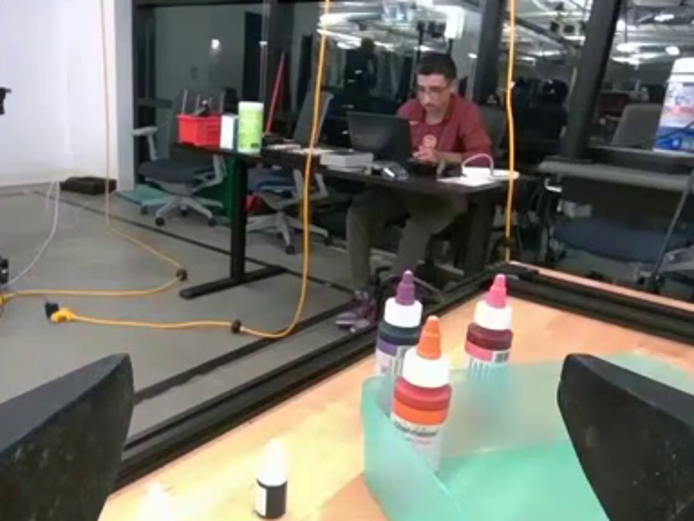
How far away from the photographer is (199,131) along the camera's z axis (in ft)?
8.733

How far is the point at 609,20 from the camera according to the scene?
3.261 feet

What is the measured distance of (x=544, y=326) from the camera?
779 mm

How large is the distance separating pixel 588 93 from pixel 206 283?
89.69 inches

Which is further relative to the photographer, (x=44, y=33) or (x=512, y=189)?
(x=44, y=33)

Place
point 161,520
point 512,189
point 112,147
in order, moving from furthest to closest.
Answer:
point 112,147 > point 512,189 > point 161,520

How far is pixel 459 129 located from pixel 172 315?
4.819 ft

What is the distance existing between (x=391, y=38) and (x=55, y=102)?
239.8cm

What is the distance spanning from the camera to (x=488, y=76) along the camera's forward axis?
10.141 feet

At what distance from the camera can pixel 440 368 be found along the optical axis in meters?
0.347

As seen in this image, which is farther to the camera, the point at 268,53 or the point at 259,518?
the point at 268,53

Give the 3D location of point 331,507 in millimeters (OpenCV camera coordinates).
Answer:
(-10, 153, 357)

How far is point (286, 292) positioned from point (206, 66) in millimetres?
2058

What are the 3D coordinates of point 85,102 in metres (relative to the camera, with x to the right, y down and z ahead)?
(-1.918, -1.161, 4.177)

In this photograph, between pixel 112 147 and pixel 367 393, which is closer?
pixel 367 393

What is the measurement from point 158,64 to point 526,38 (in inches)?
104.06

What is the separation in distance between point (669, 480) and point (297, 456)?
0.346 meters

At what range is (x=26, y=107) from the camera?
395.8 centimetres

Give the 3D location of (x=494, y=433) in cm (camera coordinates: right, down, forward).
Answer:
(10.5, 12.4, 42.5)

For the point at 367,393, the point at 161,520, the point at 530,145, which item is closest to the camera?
the point at 161,520

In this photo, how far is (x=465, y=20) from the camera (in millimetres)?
3431

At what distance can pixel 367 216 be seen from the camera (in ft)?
8.531

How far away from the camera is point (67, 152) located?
13.733 feet
